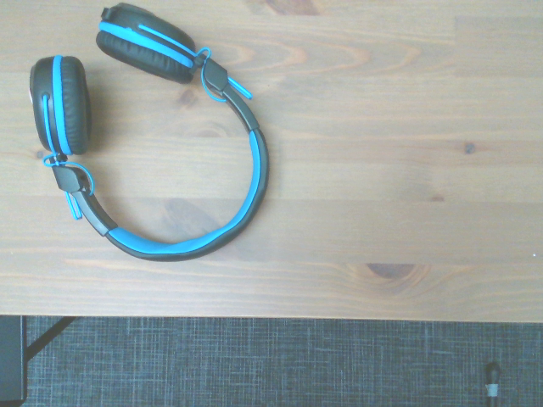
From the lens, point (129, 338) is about 1105mm away.
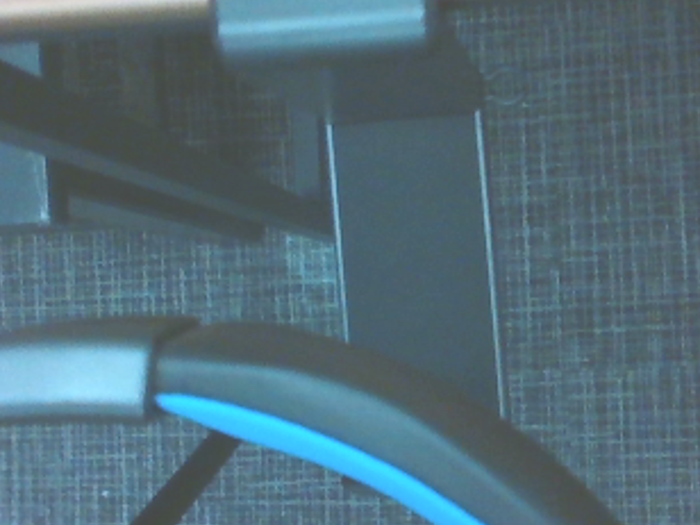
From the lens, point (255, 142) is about 1002mm away.
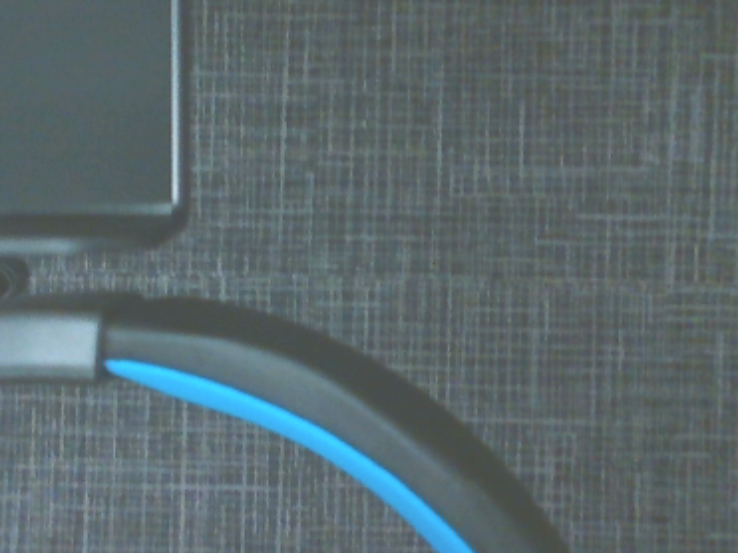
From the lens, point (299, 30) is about 838mm away.
